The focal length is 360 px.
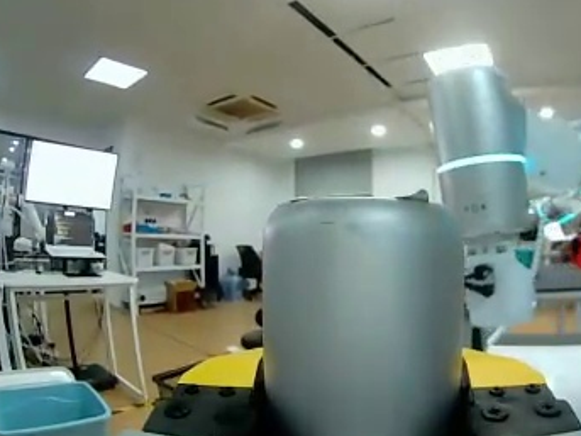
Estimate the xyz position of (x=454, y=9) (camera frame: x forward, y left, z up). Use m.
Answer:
(2.109, -1.138, 1.548)

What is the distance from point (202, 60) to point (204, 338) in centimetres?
263.5

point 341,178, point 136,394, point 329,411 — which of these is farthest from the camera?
point 341,178

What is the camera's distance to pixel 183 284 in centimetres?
447.8

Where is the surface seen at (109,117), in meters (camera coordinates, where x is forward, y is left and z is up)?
(4.611, 2.703, 1.366)

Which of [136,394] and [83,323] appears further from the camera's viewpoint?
[83,323]

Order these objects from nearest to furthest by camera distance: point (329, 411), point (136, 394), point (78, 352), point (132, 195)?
1. point (329, 411)
2. point (136, 394)
3. point (78, 352)
4. point (132, 195)

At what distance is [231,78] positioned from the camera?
3.571m

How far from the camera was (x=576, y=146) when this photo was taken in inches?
12.44

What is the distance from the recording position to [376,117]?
4353mm

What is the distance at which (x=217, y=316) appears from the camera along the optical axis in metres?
4.219

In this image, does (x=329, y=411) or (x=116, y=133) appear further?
(x=116, y=133)

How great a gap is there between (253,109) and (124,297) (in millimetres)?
3019

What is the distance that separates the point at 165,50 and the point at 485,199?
3.357m

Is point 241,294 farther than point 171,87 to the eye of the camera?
Yes

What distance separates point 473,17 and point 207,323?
3957 mm

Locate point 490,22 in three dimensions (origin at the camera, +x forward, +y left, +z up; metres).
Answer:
(2.183, -1.495, 1.545)

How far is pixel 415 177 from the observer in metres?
5.264

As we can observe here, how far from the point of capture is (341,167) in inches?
229.17

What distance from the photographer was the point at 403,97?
3806 millimetres

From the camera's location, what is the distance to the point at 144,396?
1.810m

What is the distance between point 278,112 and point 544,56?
321.7 cm

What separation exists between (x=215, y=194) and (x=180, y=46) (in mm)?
2932
